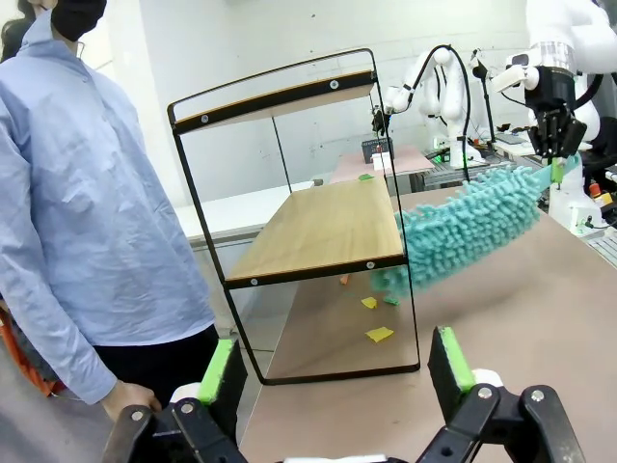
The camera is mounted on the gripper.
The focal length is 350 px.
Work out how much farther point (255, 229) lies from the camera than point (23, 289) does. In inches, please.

33.3in

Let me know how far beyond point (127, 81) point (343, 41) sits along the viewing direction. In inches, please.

54.1in

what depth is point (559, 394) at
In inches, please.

11.2in

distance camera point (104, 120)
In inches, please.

20.8in

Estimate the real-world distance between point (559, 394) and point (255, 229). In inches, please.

41.5in

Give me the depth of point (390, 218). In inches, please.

17.6in

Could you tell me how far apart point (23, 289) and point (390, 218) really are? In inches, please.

20.5in

